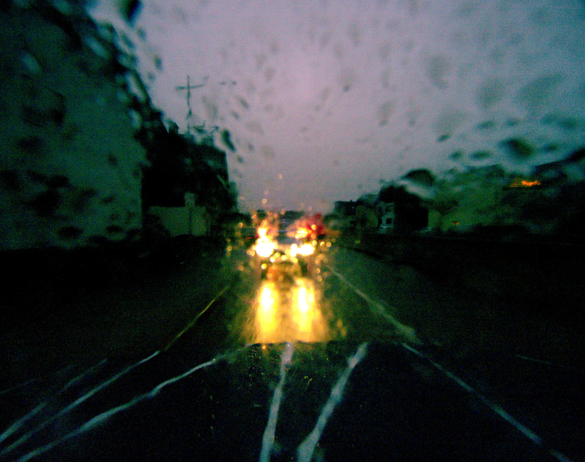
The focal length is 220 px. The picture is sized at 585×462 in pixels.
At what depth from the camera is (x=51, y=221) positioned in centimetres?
723

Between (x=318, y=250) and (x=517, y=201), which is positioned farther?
(x=517, y=201)

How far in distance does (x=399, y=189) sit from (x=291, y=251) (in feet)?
144

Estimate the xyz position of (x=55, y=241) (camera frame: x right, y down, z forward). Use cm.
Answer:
(-788, 37, 734)

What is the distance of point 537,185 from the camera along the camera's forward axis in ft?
82.4

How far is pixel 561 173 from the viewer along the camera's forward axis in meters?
20.5

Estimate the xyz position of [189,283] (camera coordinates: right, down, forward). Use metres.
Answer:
(-3.14, 1.62, 6.75)

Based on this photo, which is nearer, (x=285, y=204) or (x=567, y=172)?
(x=285, y=204)

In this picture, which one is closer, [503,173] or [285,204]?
[285,204]

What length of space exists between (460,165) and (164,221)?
35.2 meters

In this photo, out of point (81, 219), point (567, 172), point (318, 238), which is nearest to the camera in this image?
point (81, 219)

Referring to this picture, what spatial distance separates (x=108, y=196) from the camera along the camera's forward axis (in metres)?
9.42

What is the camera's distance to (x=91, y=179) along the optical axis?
864 centimetres

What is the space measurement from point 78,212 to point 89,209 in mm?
485

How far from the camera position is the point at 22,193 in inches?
254

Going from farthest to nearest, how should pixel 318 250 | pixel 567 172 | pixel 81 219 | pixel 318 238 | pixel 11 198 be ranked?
pixel 567 172
pixel 318 238
pixel 318 250
pixel 81 219
pixel 11 198

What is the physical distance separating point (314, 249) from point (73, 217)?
12.9 m

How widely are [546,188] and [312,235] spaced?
27.4 m

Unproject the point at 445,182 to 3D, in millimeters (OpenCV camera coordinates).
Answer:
(21637, -6858, 31702)

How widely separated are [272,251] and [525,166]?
3252 cm

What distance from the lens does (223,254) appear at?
14.1 m

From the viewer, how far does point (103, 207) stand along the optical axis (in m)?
9.18

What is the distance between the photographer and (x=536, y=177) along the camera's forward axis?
25.9 m
